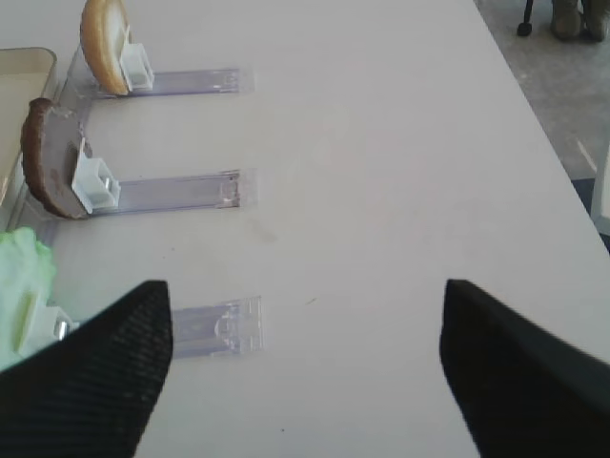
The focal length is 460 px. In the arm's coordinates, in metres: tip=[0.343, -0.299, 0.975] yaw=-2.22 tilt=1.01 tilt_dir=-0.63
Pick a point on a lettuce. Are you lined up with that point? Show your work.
Lettuce: at (21, 281)
Spot straight below the gripper: (310, 450)
Gap right in the picture: about -0.174 m
Gap up in the picture: about 0.081 m
Picture right, in the arm's axes = (cos(yaw), sin(yaw)) = (cos(-2.22), sin(-2.22)) = (-0.605, -0.797)
Picture up, in the arm's axes = (-sin(yaw), cos(yaw)) = (0.797, -0.605)
Move = gap right * picture right + gap up * picture up = -0.174 * (-0.605, -0.797) + 0.081 * (0.797, -0.605) = (0.170, 0.090) m
Goal = tip + move = (0.343, -0.299) + (0.170, 0.090) = (0.513, -0.209) m
Length of the move = sqrt(0.170^2 + 0.090^2) = 0.192 m
Lined up (within 0.02 m)? 0.192 >= 0.02, so no
